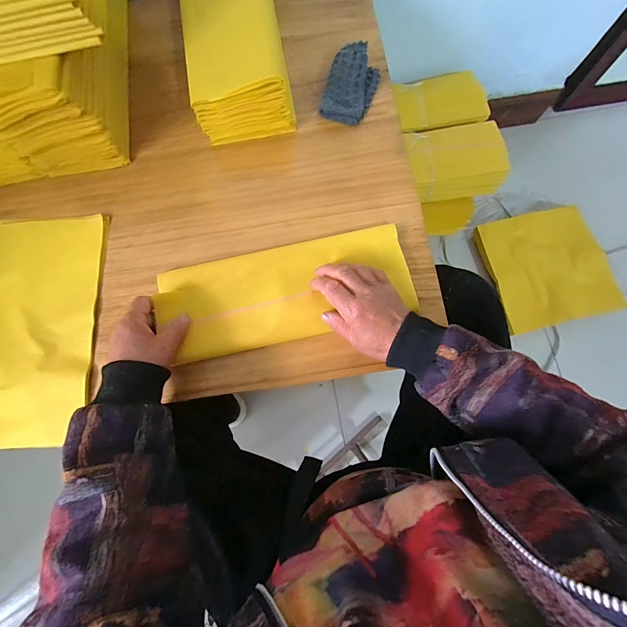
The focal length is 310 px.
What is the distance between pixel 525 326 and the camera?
0.80 m

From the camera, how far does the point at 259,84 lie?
36.9 cm

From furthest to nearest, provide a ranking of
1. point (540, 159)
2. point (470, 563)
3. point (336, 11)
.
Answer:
point (540, 159) > point (336, 11) > point (470, 563)

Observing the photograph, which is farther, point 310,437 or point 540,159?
point 540,159

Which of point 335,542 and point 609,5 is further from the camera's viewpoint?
point 609,5

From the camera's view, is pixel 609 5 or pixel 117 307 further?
pixel 609 5

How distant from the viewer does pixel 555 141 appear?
1099mm

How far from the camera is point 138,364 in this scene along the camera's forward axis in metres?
0.31

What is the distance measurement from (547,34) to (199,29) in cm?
86.2

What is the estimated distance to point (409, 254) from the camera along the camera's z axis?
15.85 inches

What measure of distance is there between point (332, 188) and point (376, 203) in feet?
0.22

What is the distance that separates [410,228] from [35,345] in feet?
1.67

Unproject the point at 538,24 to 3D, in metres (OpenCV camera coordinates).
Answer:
(0.552, -0.709, 0.740)

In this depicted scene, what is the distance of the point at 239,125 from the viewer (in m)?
0.41

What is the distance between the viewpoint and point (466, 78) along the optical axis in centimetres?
67.3

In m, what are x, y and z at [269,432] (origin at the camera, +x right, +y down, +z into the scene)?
(-0.113, 0.314, 0.809)

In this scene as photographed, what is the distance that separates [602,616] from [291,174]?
1.556ft

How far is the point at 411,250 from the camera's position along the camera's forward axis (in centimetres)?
40.3

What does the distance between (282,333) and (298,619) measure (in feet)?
0.83

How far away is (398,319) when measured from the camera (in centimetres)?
32.6

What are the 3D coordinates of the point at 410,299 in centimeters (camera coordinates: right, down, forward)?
(12.1, -1.7, 37.9)

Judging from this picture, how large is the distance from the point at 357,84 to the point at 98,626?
2.027 feet

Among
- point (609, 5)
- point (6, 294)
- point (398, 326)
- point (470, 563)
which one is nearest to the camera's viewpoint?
point (470, 563)
